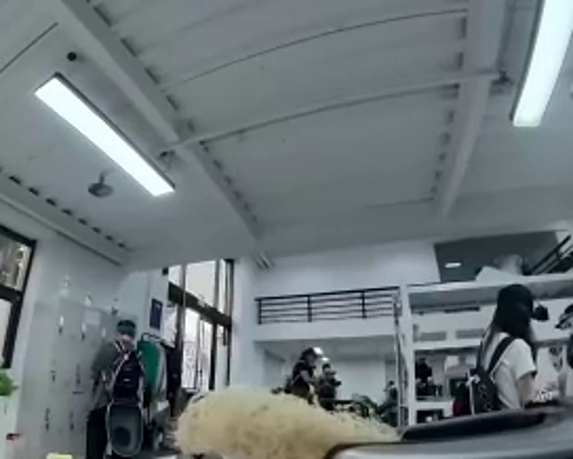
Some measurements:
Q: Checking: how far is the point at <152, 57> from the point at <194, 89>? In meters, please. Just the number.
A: 0.35
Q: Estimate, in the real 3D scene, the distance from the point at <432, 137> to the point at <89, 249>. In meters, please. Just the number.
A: 3.79
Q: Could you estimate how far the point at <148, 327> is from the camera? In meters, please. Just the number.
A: 4.13
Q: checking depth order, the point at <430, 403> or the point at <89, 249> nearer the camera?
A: point at <430, 403>
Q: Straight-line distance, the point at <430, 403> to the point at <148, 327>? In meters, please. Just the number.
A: 3.72
